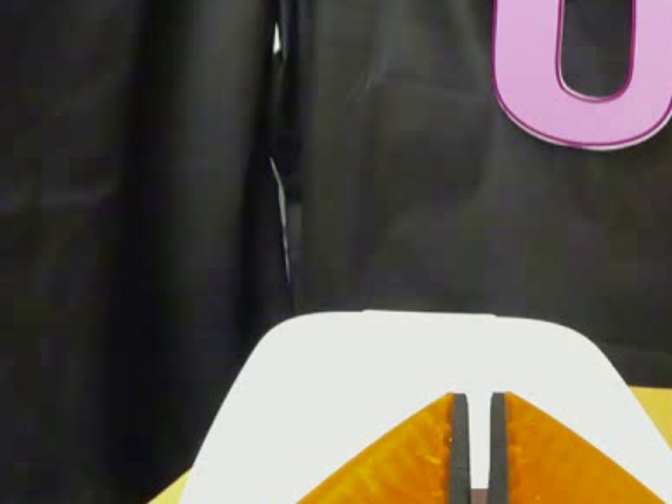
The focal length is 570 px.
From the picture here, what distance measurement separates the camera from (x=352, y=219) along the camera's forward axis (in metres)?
0.828

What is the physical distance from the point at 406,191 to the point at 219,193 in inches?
10.30

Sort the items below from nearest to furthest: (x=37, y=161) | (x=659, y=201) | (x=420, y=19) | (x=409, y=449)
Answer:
(x=409, y=449) → (x=37, y=161) → (x=659, y=201) → (x=420, y=19)

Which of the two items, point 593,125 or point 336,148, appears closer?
point 593,125

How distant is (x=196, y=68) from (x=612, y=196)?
567 mm

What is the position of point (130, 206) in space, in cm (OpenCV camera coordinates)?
(-24.9, -5.0, 63.5)

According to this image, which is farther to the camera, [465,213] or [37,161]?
[465,213]

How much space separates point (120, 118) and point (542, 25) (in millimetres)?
535

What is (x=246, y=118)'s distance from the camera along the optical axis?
2.432 feet

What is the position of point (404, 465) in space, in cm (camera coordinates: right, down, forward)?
(1.2, 5.6, 11.9)

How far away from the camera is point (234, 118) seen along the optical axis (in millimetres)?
731

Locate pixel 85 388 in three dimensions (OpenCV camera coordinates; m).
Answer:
(-0.299, 0.190, 0.590)

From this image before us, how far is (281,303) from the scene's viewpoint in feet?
2.961

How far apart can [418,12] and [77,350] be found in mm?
661

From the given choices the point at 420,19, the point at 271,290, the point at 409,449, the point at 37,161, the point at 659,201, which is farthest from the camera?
the point at 271,290

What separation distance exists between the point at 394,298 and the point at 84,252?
0.451m

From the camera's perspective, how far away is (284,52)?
765mm

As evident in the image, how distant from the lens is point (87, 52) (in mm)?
512

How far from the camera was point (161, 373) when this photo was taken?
0.723 meters

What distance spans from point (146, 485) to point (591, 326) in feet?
2.192

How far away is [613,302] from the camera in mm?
668

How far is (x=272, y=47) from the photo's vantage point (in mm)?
758

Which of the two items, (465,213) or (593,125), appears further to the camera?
(465,213)
